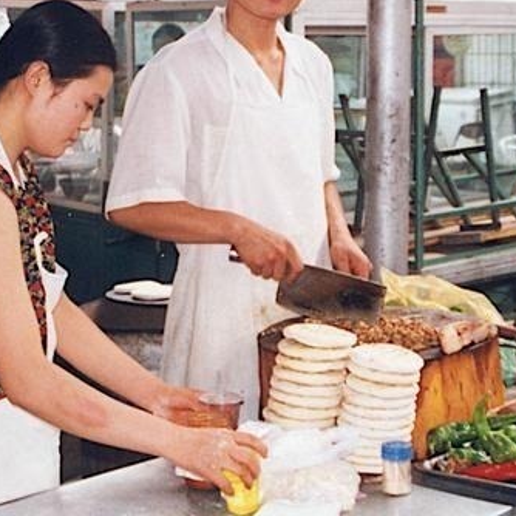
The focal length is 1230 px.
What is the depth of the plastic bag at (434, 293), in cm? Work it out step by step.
Opposite edges: (380, 272), (503, 323)
Real size ≈ 37.6 cm
Apparent size = √((503 − 380)² + (323 − 272)²) = 133 px
Distance = focal length × real size ÷ apparent size = 1230 × 37.6 ÷ 133 = 347.7 cm
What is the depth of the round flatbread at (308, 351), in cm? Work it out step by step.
Opposite edges: (277, 347), (348, 357)
Real size ≈ 15.0 cm
Apparent size = √((348 − 277)² + (357 − 347)²) = 72 px
Distance = focal length × real size ÷ apparent size = 1230 × 15.0 ÷ 72 = 256.2 cm
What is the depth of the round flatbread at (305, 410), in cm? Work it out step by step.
Opposite edges: (262, 410), (338, 412)
Real size ≈ 16.0 cm
Apparent size = √((338 − 262)² + (412 − 410)²) = 76 px
Distance = focal length × real size ÷ apparent size = 1230 × 16.0 ÷ 76 = 258.9 cm
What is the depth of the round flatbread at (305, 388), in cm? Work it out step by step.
Opposite edges: (270, 386), (341, 391)
Real size ≈ 14.9 cm
Apparent size = √((341 − 270)² + (391 − 386)²) = 71 px
Distance = focal length × real size ÷ apparent size = 1230 × 14.9 ÷ 71 = 258.1 cm
